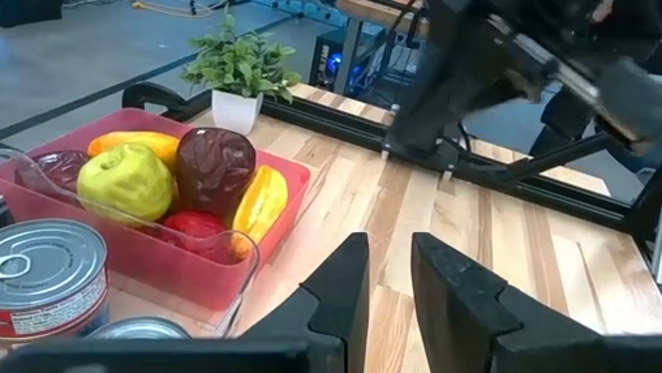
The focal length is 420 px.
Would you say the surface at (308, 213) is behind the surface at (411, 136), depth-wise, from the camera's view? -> Yes
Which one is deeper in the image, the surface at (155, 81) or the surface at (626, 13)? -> The surface at (155, 81)
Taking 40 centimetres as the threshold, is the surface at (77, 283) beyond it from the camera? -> No
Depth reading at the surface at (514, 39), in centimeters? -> About 18.9 centimetres
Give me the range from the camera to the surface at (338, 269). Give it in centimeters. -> About 8.2 centimetres
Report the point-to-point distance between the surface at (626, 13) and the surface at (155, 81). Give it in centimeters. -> About 288.7 centimetres
